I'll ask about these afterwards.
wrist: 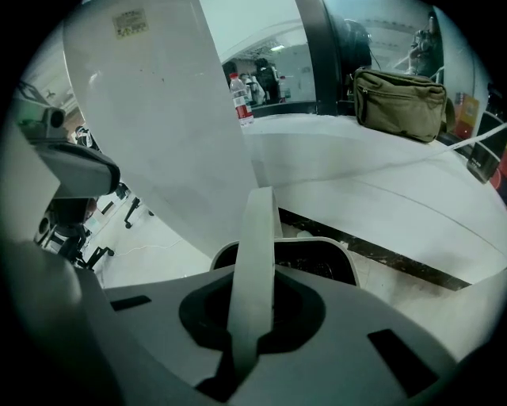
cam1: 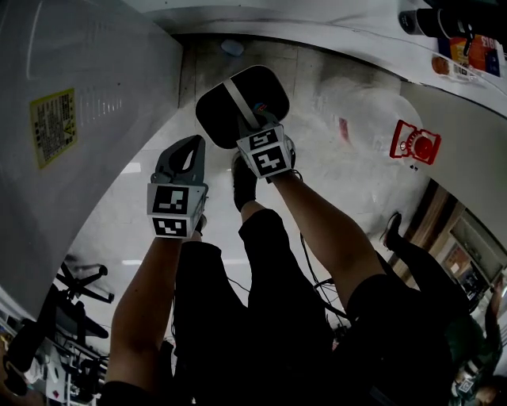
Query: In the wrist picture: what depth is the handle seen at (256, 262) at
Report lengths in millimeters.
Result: 78 mm
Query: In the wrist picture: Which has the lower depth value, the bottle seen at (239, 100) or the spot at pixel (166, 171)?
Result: the spot at pixel (166, 171)
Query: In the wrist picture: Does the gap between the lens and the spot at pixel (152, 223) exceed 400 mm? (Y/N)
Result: Y
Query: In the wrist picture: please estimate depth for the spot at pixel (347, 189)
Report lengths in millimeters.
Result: 249 mm
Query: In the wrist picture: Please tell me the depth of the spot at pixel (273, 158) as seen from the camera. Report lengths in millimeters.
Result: 330 mm
